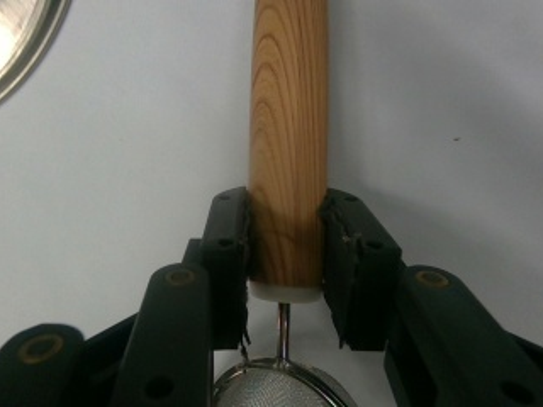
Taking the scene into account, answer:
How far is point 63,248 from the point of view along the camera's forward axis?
0.427 ft

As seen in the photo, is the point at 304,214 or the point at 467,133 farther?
the point at 467,133

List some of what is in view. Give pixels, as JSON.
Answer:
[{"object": "mesh bowl", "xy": [279, 390]}]

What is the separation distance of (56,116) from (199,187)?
59 millimetres

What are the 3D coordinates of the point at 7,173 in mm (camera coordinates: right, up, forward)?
(-99, 11, 131)

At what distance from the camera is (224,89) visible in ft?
0.393

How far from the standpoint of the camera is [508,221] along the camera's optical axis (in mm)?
112

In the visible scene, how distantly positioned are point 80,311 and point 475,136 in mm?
144

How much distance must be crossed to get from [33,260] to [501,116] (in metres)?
0.164

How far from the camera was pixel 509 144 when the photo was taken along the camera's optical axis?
0.110 meters

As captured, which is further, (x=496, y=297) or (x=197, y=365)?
(x=496, y=297)

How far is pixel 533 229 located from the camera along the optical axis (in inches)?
4.37

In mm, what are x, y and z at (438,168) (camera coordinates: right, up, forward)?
(50, 10, 113)

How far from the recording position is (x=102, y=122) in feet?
0.412

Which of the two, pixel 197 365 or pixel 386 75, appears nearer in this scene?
pixel 197 365

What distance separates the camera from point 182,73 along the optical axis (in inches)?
4.77

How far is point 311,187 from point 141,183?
6.4 cm

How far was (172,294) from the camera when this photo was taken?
0.066 m
